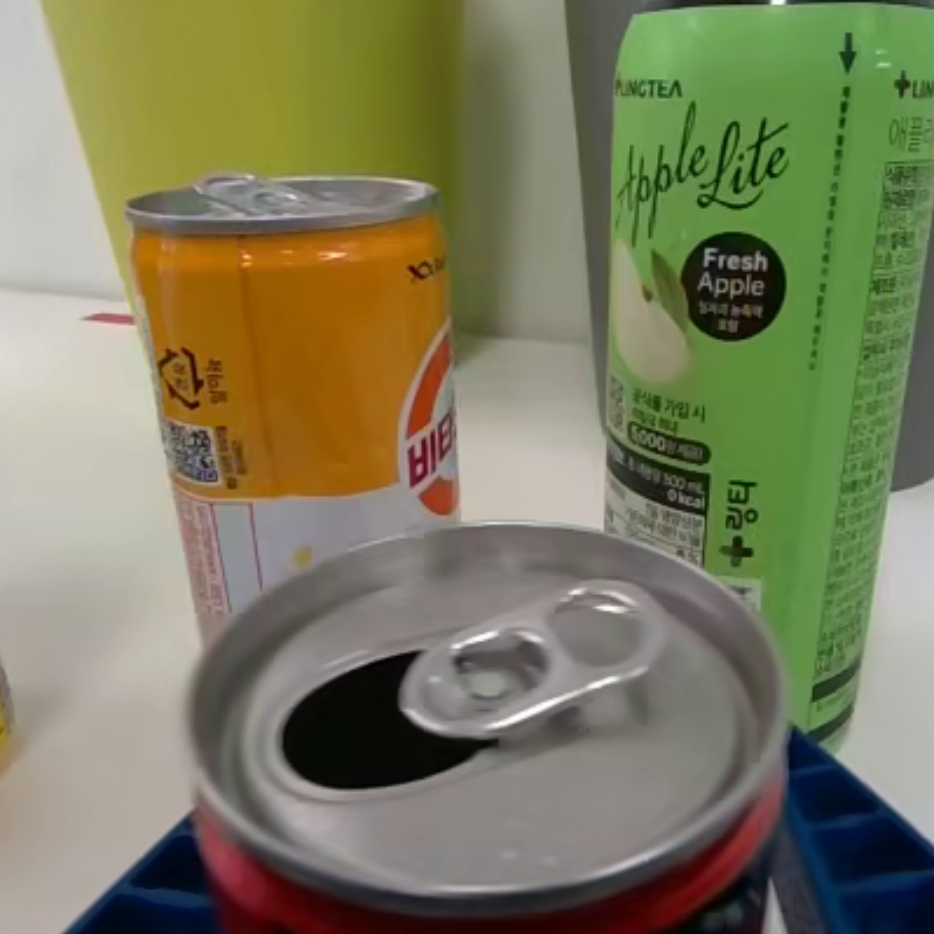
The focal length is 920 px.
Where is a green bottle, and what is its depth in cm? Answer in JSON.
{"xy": [780, 127], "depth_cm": 15.4}
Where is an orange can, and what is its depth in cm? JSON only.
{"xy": [300, 373], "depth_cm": 14.3}
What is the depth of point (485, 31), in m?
0.483
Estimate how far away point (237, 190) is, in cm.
15.8
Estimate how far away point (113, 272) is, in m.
0.648
